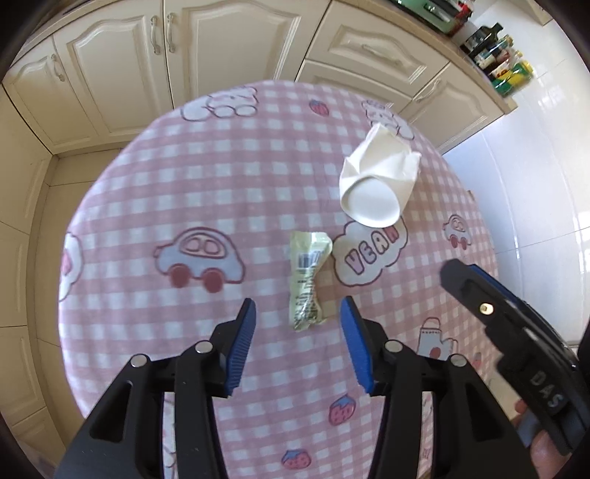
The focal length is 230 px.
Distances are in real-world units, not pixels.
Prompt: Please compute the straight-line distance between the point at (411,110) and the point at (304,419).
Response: My estimate is 93.4 cm.

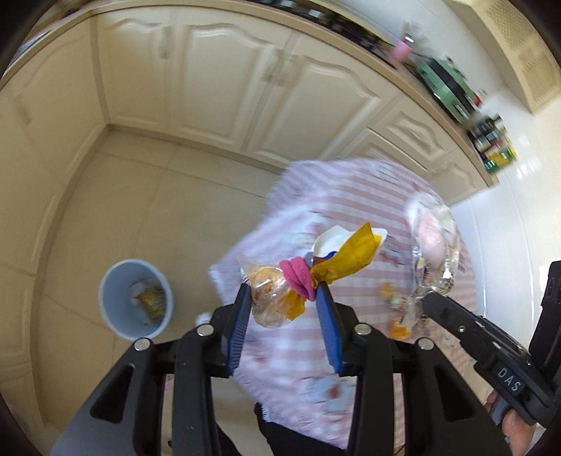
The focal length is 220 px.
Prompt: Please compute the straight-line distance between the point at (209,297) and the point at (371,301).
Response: My estimate is 72.1 cm.

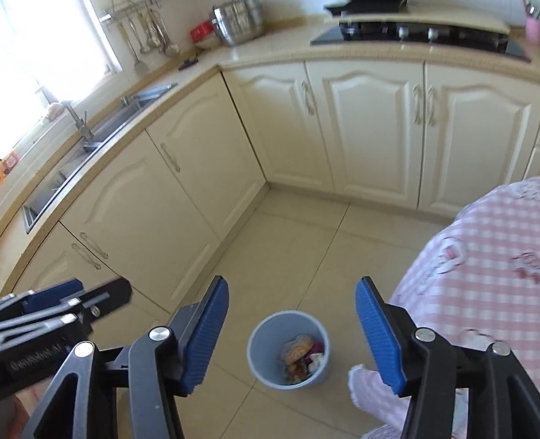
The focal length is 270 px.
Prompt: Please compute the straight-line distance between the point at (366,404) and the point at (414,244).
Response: My estimate is 83.0 cm.

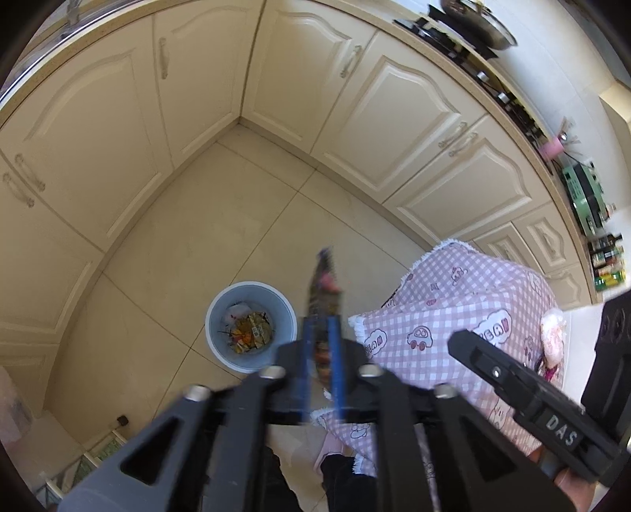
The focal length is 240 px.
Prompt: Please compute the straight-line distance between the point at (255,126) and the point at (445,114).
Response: My estimate is 86.8 cm.

